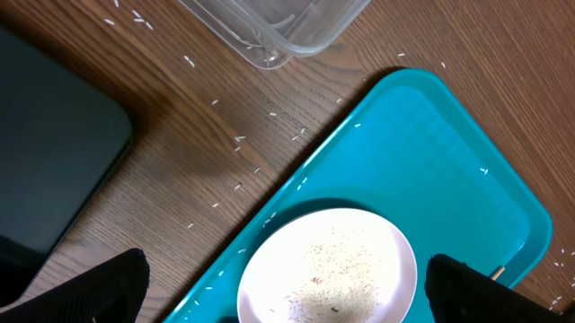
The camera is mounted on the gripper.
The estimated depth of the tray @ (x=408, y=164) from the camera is 296 mm.
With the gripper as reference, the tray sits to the right.
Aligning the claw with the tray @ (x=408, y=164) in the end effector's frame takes 122 mm to the right and 60 mm down.
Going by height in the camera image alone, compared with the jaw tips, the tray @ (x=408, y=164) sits higher.
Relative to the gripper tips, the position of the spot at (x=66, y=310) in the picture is lower.
